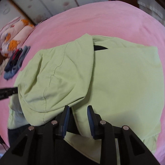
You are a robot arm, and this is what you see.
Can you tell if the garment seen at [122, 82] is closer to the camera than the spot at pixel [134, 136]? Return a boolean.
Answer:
false
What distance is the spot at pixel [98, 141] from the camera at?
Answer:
The spot at pixel [98, 141] sits about 11.1 centimetres away.
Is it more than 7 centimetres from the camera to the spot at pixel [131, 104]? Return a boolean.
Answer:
true
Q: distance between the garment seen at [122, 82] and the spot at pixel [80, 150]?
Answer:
approx 15.8 centimetres
